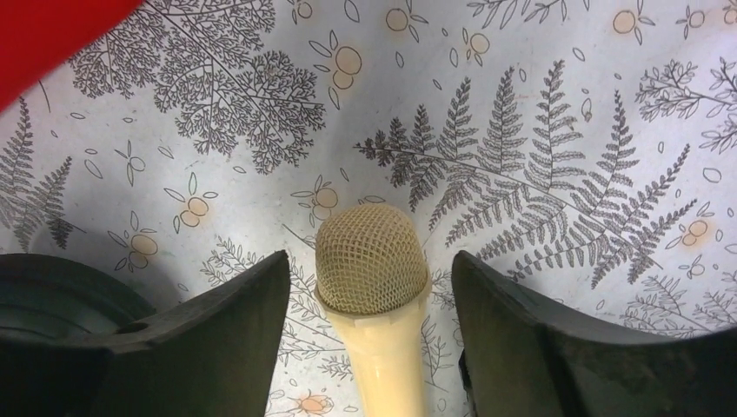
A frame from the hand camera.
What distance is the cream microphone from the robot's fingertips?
About 0.012 meters.
